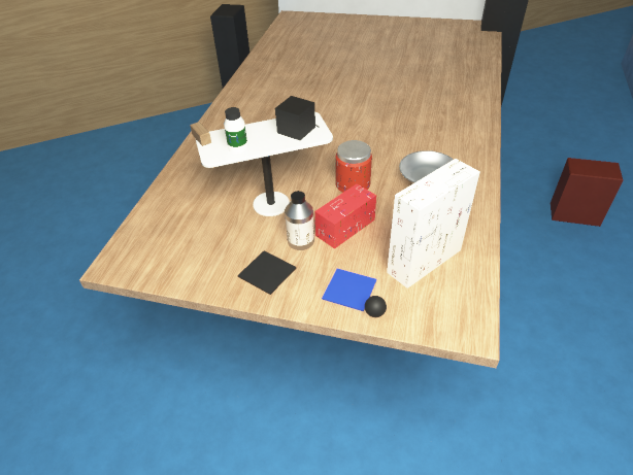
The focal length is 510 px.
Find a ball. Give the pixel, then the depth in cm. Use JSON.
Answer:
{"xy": [375, 306], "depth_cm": 97.7}

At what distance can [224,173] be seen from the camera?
4.466 feet

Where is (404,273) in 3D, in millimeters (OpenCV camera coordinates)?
(177, 73, 1038)

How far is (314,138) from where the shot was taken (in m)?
1.116

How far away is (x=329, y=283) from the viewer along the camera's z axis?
106.6cm

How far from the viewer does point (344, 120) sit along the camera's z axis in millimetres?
1533

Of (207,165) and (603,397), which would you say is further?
(603,397)

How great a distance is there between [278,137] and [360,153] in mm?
210

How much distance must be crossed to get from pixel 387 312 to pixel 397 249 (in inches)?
4.95

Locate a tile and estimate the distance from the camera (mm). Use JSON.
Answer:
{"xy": [267, 272], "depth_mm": 1092}

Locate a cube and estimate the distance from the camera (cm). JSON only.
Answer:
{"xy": [295, 117], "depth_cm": 107.8}

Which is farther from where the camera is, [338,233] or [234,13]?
[234,13]

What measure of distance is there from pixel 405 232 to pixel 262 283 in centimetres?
31.6

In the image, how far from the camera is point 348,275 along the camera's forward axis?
1.081m

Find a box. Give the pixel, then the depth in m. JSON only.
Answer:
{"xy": [345, 215], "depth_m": 1.110}

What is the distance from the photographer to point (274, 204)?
1.250 metres

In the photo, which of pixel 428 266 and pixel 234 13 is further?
pixel 234 13

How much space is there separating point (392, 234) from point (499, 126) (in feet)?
2.209

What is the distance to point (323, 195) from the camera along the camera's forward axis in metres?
1.283

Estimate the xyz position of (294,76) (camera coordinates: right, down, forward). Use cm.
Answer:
(-7.5, -54.0, 174.1)

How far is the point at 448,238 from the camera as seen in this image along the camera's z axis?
1.057 meters
